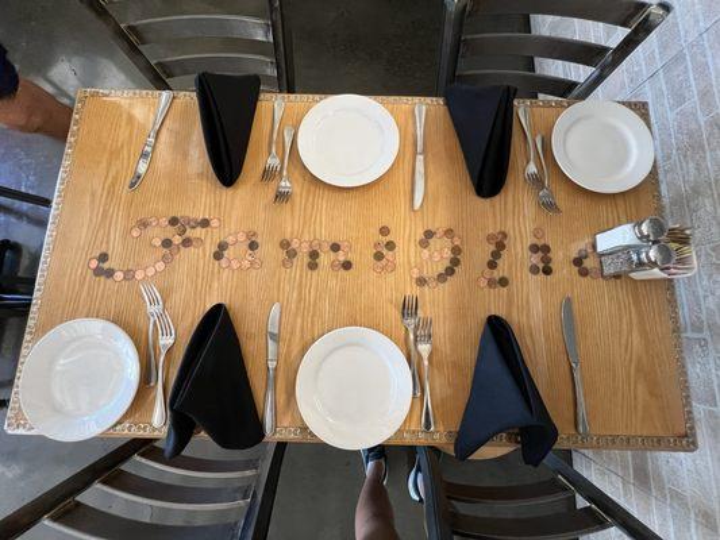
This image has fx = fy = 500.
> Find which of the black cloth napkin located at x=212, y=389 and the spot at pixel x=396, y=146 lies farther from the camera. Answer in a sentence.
Out of the black cloth napkin located at x=212, y=389 and the spot at pixel x=396, y=146, the one further from the camera is the spot at pixel x=396, y=146.
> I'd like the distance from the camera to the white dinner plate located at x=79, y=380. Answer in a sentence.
The z-distance from the camera to the white dinner plate located at x=79, y=380 is 86.7 cm.
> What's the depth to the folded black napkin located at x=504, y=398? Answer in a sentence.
The depth of the folded black napkin located at x=504, y=398 is 80.8 cm.
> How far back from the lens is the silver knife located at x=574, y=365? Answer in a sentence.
The silver knife located at x=574, y=365 is at a depth of 88.8 cm.
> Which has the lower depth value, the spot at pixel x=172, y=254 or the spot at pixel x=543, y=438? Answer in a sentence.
Comparing the spot at pixel x=172, y=254 and the spot at pixel x=543, y=438, the smaller distance from the camera belongs to the spot at pixel x=543, y=438.
